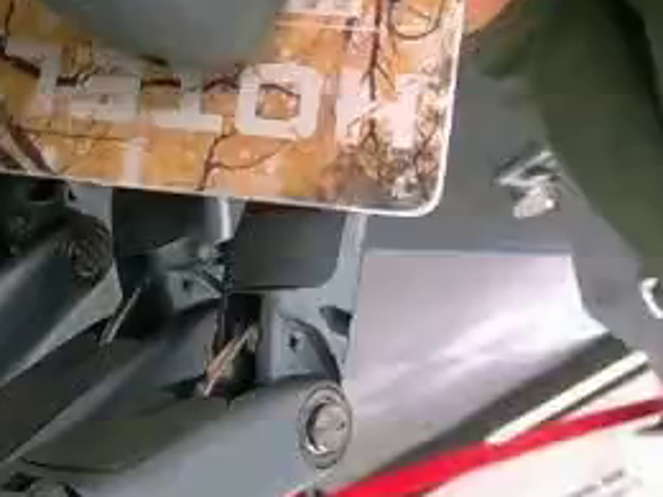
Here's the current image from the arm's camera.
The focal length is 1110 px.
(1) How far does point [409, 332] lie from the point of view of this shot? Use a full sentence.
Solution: The camera sees point [409, 332] at a depth of 16.3 ft.
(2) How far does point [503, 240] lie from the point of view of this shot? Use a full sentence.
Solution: The camera sees point [503, 240] at a depth of 14.2 ft.
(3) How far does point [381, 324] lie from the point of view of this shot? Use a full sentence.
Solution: The camera sees point [381, 324] at a depth of 15.2 ft.
